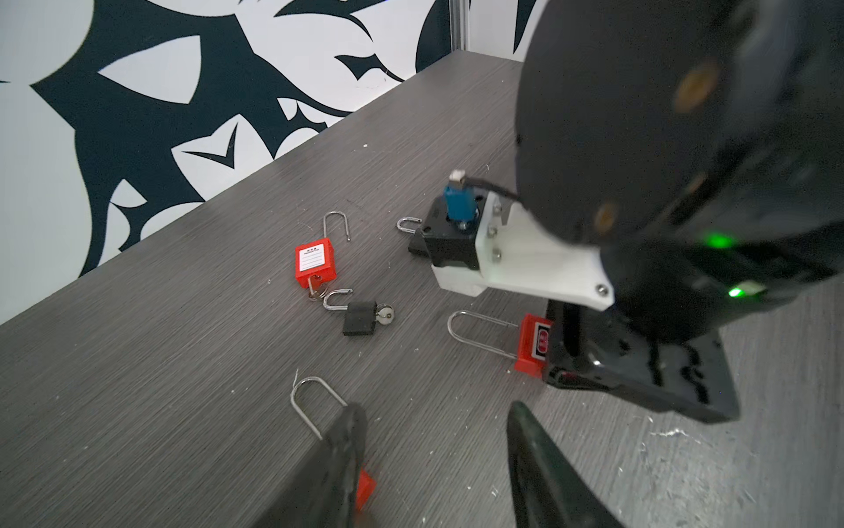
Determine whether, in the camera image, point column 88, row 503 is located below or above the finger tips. below
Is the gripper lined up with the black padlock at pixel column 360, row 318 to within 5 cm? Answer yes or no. no
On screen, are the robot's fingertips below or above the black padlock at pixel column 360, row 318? below
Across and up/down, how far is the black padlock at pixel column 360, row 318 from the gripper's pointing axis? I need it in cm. 6.7 cm to the left, 9.5 cm down
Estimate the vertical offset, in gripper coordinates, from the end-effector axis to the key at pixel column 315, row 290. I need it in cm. 9.1 cm down
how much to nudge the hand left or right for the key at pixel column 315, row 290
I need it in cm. 12.5 cm to the left
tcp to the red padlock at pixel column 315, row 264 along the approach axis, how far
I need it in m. around 0.222 m
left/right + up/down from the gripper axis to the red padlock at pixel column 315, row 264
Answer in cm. 12.5 cm to the left, 6.8 cm down
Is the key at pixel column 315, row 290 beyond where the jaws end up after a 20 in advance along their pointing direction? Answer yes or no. no
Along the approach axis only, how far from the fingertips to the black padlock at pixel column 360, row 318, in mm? around 169 mm
